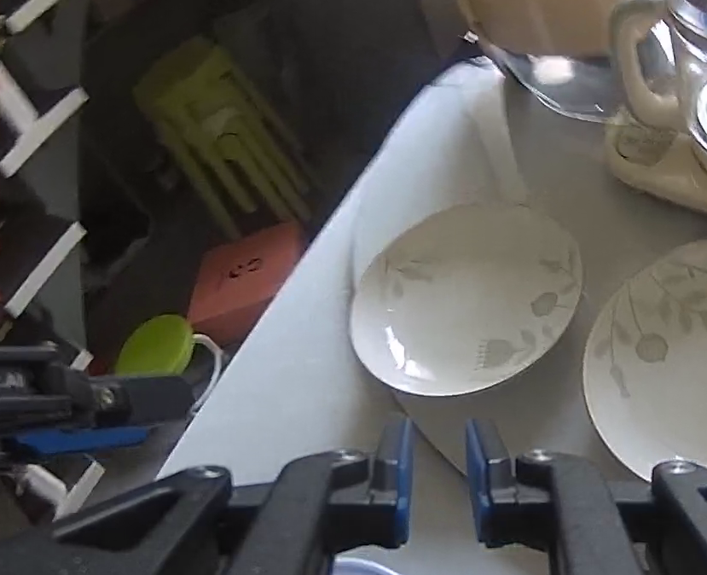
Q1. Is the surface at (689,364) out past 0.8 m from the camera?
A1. No.

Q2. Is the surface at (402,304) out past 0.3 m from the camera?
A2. Yes.

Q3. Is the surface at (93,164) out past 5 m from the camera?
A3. No.

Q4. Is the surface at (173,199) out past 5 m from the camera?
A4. No.

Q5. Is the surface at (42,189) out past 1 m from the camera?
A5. Yes.

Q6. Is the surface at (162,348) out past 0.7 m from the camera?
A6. Yes.

